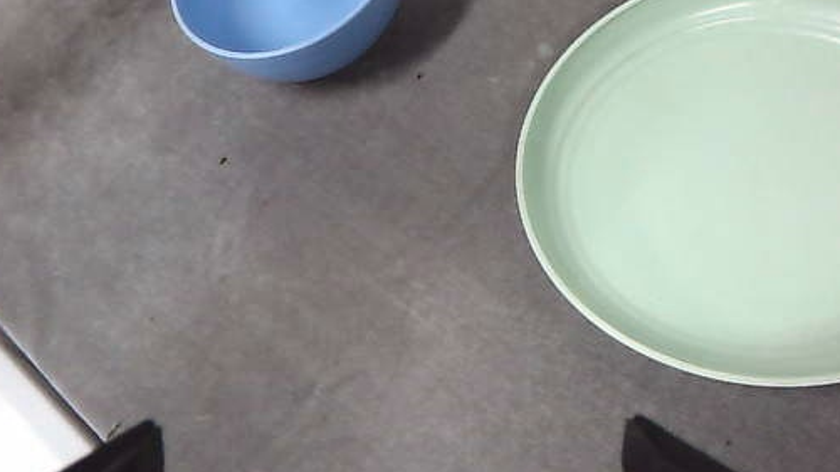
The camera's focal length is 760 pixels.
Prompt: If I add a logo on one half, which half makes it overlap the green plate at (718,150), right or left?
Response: Right

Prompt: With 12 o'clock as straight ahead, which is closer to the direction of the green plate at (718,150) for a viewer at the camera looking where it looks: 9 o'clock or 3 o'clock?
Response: 3 o'clock

